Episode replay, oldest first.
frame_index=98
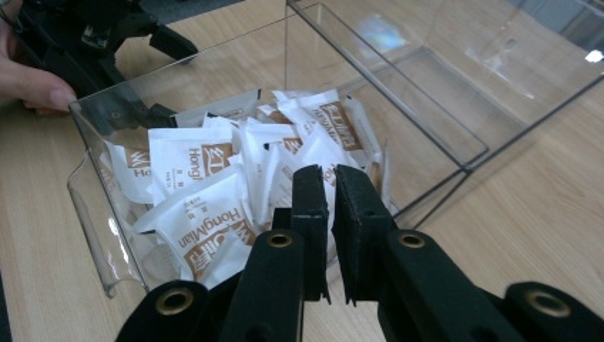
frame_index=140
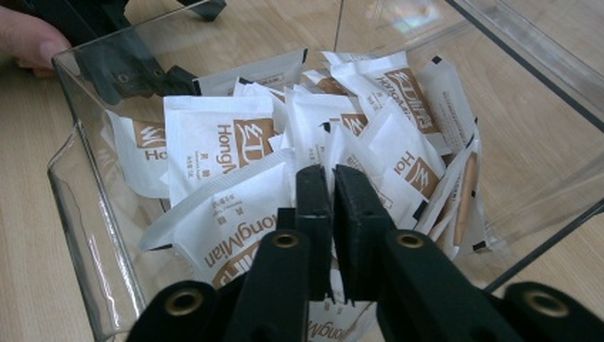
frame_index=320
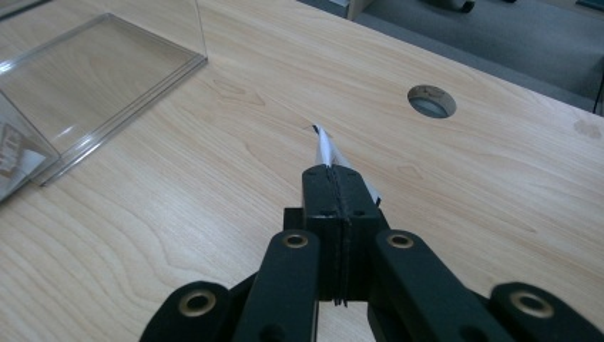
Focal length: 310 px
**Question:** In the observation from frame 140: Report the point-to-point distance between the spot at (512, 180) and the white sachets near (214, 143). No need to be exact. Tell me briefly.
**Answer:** About 19 cm apart.

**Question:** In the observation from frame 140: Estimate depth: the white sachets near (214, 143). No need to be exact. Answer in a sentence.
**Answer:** The white sachets near (214, 143) sit about 14 cm away.

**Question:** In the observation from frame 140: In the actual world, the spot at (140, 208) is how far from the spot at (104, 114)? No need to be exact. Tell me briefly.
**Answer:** 5 cm or so.

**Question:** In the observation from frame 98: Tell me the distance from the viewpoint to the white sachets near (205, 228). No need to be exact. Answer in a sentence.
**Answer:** I'd say 16 cm.

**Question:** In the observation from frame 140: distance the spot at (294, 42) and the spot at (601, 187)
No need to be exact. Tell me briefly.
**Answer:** Around 24 cm, point to point.

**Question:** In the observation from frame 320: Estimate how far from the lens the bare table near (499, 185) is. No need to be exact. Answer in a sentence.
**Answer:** Its depth is about 26 cm.

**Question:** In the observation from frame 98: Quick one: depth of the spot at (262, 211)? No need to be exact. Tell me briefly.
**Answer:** About 16 cm from the camera.

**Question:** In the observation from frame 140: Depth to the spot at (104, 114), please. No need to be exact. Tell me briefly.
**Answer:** 14 cm, roughly.

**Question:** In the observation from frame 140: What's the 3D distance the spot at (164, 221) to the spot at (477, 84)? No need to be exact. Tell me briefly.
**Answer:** Straight line: 25 cm.

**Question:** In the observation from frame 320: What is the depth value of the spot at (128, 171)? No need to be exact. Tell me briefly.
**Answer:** Approximately 24 cm.

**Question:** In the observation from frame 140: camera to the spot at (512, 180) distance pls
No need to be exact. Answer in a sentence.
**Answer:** The camera is 21 cm from the spot at (512, 180).

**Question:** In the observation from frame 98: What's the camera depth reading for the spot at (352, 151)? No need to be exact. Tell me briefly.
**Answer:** Roughly 21 cm.

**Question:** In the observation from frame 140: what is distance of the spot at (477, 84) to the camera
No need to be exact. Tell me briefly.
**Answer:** Somewhere near 24 cm.

